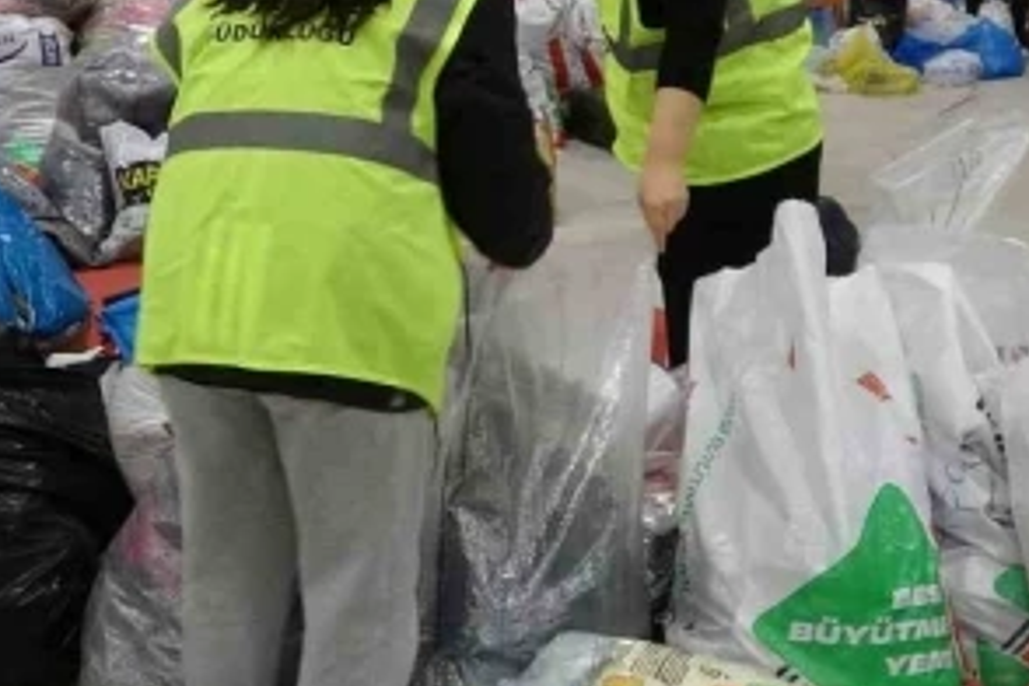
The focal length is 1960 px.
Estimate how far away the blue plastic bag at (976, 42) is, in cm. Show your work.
Opposite edges: (954, 38), (1024, 73)
Actual size: about 31.8 cm
Size in the image = sqrt((1024 - 954)^2 + (73 - 38)^2) = 78 px
Depth = focal length * actual size / size in the image = 1960 * 31.8 / 78 = 799.1 cm
